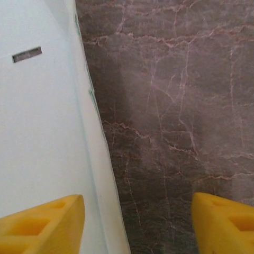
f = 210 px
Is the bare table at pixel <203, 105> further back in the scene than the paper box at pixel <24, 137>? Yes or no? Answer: no
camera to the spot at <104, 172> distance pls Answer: 11.4 cm
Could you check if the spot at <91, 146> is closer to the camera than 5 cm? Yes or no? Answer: no
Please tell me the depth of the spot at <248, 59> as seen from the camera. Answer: 9.9 cm
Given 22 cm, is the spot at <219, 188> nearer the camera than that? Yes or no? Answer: yes
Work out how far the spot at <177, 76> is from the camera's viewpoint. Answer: 10.7 cm
